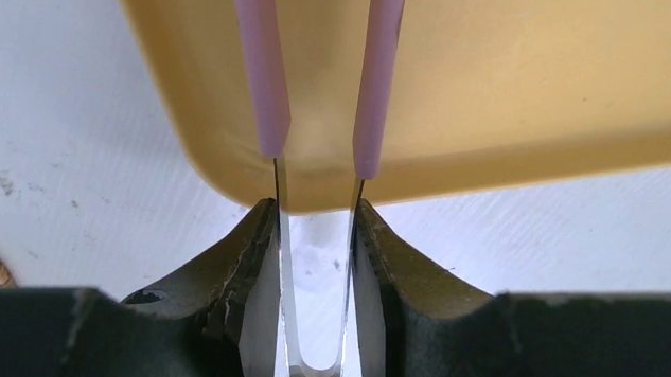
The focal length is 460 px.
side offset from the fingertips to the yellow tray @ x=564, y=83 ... 7.6 cm right
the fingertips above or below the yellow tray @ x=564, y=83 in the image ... below
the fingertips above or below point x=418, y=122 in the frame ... below
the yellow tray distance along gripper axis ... 2.6 cm
